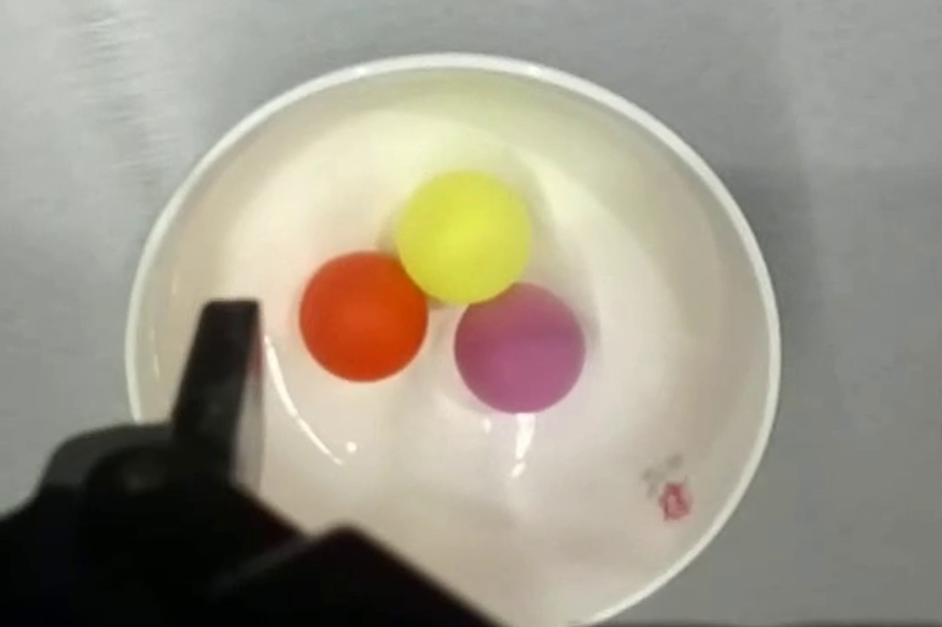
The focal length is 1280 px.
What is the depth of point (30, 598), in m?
0.111
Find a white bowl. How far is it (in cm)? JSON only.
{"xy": [655, 261], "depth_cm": 38.1}
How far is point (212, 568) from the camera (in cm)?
9.8
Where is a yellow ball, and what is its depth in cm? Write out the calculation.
Pixel: (463, 237)
Opposite edges: (393, 238), (531, 238)
Size in pixels = 531 - 393 = 138 px
Physical size ≈ 4.0 cm
Distance from the camera = focal length · physical size / size in pixels = 1280 · 4.0 / 138 = 37.1 cm
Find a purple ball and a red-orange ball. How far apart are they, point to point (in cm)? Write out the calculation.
Purple ball: at (519, 349), depth ≈ 37.1 cm
Red-orange ball: at (361, 317), depth ≈ 37.4 cm
Offset across the image ≈ 4.6 cm
Depth offset = 37.4 - 37.1 = 0.3 cm
Distance = √(offset across the image² + depth offset²) = √(4.6² + 0.3²) = 4.6 cm
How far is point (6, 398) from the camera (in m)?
0.440
